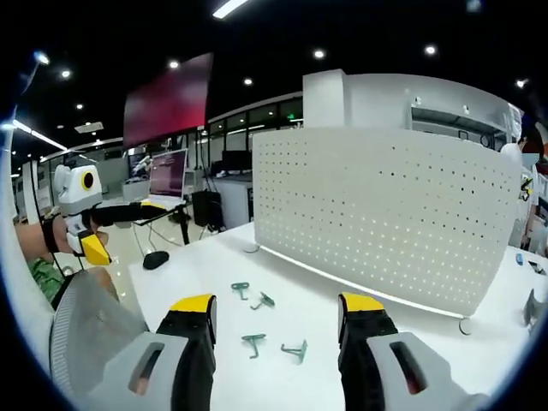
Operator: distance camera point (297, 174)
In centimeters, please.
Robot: Its depth is about 44.1 cm.
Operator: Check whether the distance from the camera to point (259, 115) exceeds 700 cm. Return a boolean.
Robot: False
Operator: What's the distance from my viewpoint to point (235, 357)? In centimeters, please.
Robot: I'd estimate 22.1 cm.
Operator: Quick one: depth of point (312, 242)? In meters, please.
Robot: 0.458 m.
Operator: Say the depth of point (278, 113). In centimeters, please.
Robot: Approximately 369.2 cm.
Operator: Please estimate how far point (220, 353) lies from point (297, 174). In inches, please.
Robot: 16.6 in
